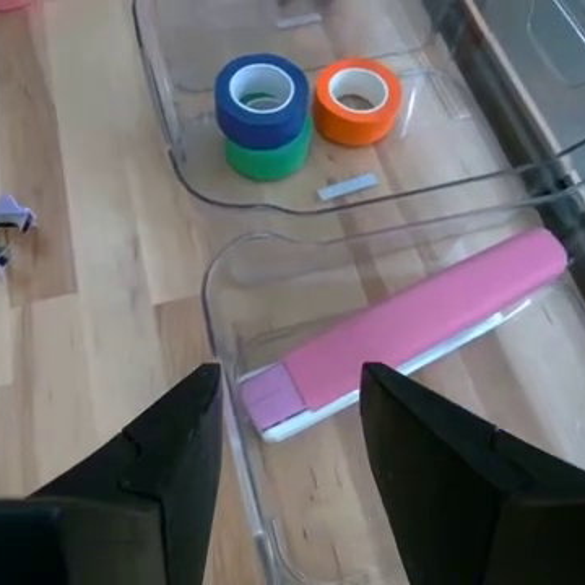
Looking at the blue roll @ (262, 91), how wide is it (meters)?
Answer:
~0.060 m
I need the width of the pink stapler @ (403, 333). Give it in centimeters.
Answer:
~3.6 cm
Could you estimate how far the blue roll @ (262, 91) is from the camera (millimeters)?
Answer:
~358 mm
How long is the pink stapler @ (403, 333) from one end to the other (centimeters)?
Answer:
~17.6 cm
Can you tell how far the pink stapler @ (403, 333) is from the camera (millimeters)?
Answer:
~255 mm
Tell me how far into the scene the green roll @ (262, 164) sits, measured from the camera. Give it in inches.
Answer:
~14.2 in
